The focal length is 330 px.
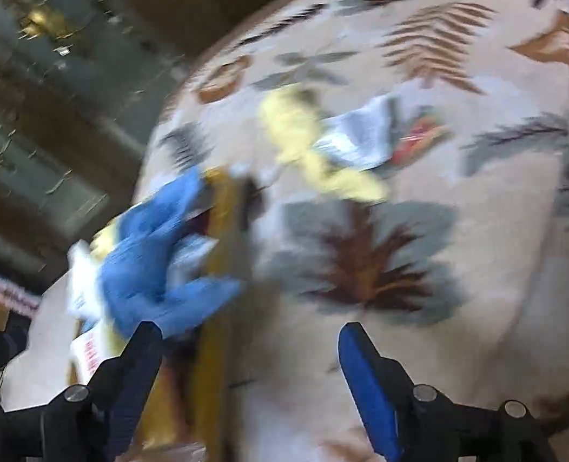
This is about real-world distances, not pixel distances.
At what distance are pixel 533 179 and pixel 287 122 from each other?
0.653 ft

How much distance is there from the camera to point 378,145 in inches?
8.92

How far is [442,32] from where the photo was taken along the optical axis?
0.27 m

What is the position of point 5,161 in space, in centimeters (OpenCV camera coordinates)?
(-134.8, -36.1, 118.7)

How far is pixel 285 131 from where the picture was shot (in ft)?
0.91

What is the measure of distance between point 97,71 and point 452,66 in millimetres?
1202

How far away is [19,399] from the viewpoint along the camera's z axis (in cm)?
157.4

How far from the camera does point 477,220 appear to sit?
179 mm

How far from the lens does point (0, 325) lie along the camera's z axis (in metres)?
1.81

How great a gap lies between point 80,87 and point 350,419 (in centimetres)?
135.3

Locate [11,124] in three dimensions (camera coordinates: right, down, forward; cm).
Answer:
(-118.4, -48.9, 104.8)

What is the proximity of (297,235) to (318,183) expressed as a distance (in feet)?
0.14

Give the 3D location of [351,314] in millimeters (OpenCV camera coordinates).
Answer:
(42, 52, 201)

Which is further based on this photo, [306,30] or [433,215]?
[306,30]

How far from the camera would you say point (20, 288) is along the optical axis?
191.3 cm

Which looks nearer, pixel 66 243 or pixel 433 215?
pixel 433 215

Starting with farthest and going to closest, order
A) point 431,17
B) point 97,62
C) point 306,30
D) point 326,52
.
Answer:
point 97,62 → point 306,30 → point 326,52 → point 431,17

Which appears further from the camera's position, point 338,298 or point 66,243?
point 66,243

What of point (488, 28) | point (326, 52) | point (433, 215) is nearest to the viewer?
point (433, 215)

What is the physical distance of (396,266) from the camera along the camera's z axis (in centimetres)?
20.1

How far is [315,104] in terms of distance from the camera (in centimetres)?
32.7

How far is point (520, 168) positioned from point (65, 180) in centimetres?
169.8

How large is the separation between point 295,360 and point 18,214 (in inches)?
78.42
